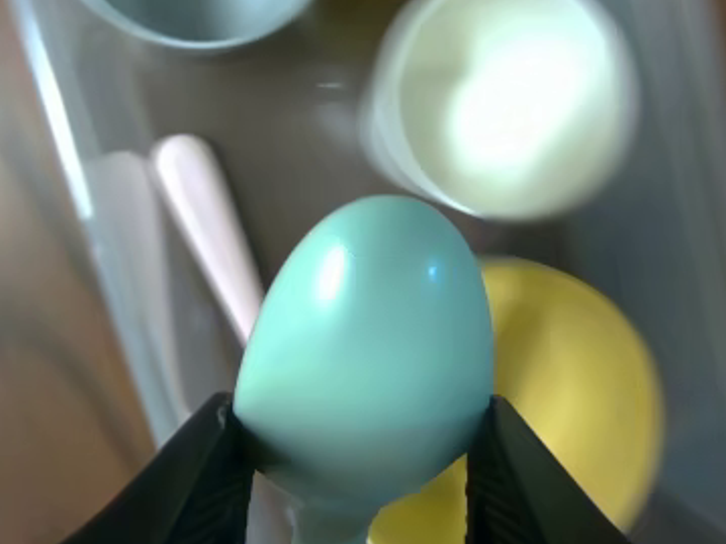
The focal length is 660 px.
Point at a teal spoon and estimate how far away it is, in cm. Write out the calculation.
Position in the image: (367, 371)
Opposite edges: (237, 385), (492, 385)
Size in pixels = 492 - 237 = 255 px
Physical size ≈ 3.4 cm
Distance = focal length × physical size / size in pixels = 660 × 3.4 / 255 = 8.8 cm
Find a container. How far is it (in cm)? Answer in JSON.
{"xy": [664, 243], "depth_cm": 30.9}
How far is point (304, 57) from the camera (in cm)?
27.1
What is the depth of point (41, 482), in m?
0.264
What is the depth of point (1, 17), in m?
0.250
